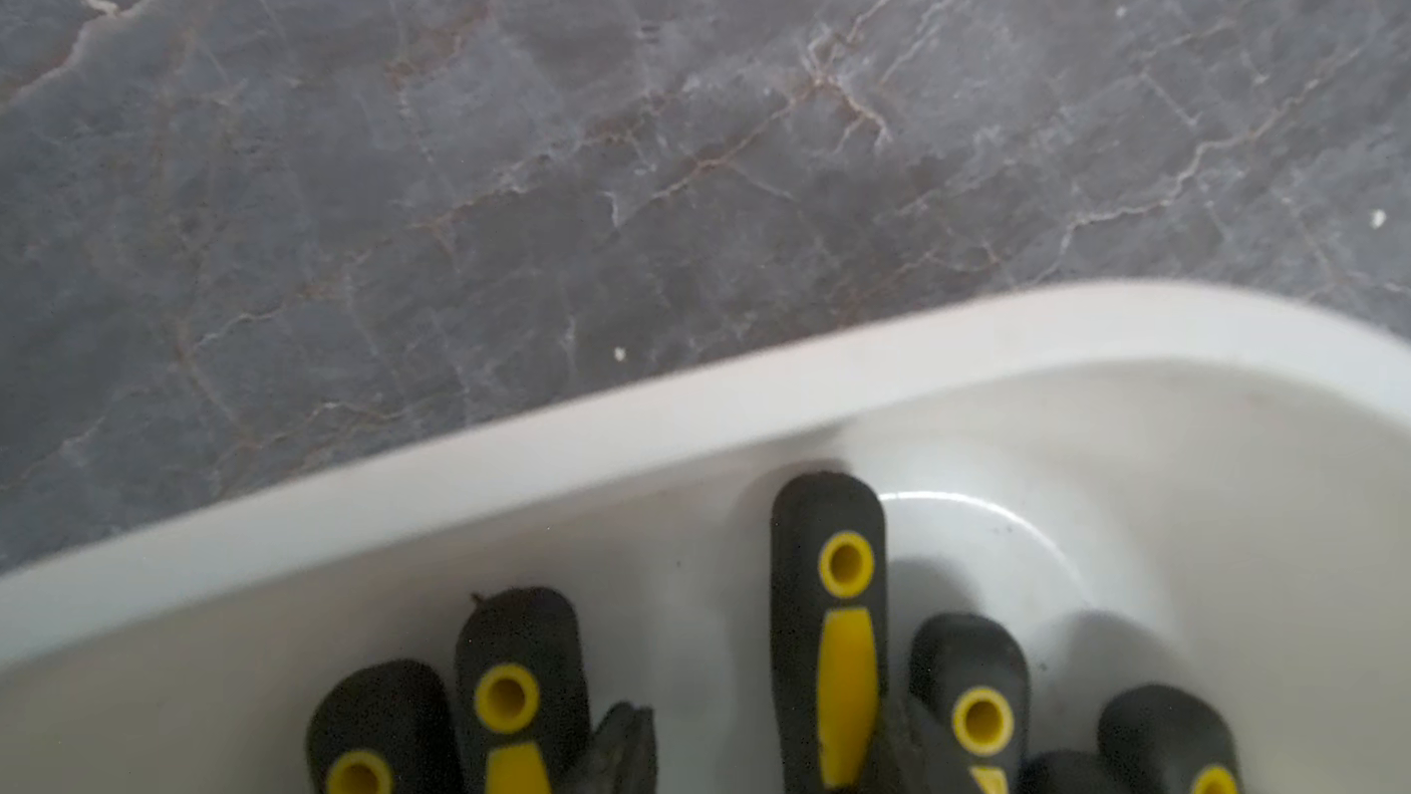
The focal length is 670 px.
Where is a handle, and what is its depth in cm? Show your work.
Location: (825, 519)
Opposite edges: (774, 708), (878, 708)
Size in pixels = 878 − 774 = 104 px
Real size ≈ 1.5 cm
Distance from the camera = focal length × real size ÷ size in pixels = 670 × 1.5 ÷ 104 = 9.7 cm
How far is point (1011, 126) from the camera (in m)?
0.120
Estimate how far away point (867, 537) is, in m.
0.094
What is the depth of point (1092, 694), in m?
0.108
